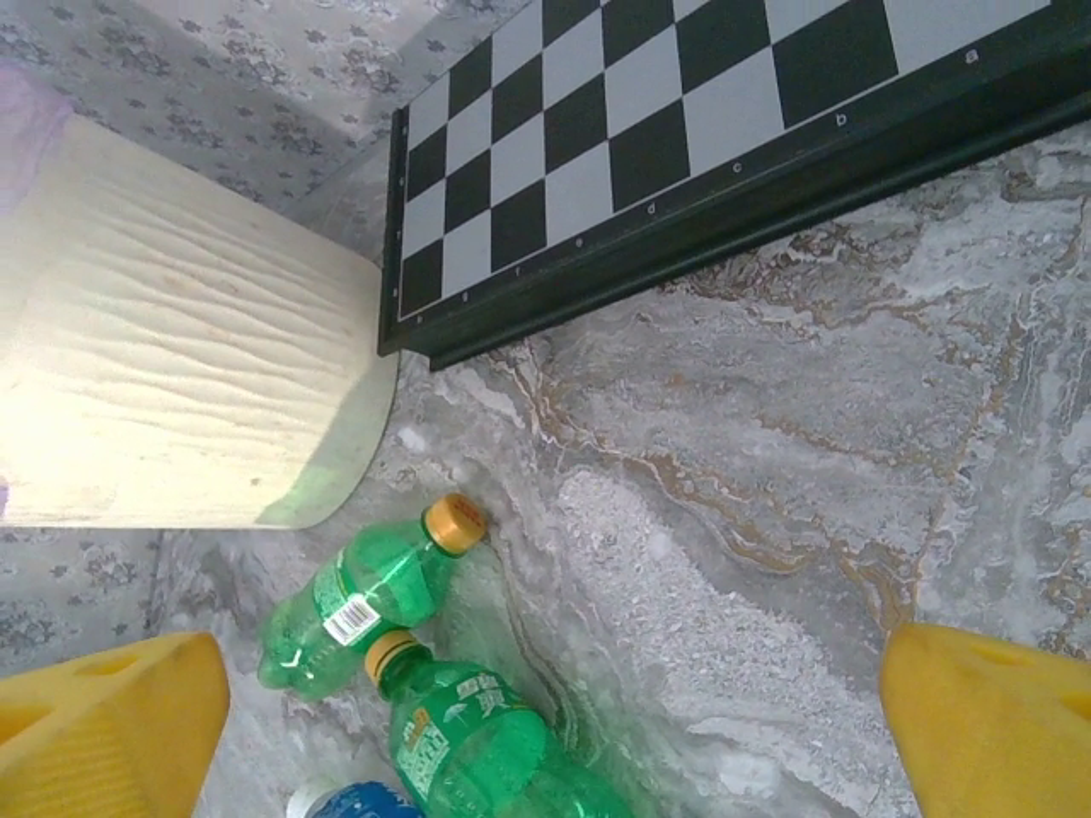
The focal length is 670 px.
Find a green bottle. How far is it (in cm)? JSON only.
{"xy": [387, 580], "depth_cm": 34.6}
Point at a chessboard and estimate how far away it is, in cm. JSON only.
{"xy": [566, 169], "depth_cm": 32.1}
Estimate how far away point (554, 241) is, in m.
0.317
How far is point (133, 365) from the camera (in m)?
0.333
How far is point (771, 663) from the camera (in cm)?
24.8
